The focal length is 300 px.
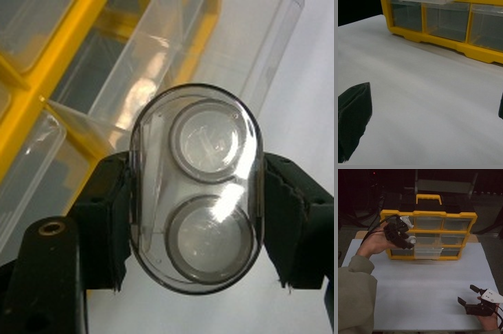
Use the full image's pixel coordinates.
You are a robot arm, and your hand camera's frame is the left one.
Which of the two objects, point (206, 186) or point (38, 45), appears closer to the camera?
point (206, 186)

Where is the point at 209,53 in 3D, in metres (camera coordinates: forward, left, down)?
(0.389, -0.055, -0.146)

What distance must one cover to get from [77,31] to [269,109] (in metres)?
0.264

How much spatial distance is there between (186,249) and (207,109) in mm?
38

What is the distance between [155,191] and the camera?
0.080 metres

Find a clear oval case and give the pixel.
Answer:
[195,188]

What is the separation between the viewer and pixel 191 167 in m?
0.080

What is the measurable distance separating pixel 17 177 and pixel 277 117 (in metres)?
0.297

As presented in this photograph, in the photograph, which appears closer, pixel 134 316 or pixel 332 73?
pixel 134 316

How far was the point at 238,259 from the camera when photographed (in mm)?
78

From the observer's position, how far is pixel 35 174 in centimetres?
15.3

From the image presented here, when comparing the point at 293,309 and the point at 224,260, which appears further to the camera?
the point at 293,309

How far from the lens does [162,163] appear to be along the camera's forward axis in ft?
0.268

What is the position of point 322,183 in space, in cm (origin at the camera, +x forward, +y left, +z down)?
(32.7, -16.8, 1.7)

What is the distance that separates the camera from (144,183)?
82 millimetres

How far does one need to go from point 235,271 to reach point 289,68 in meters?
0.356

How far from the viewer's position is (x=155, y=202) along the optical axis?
80 millimetres

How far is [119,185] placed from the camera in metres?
0.080
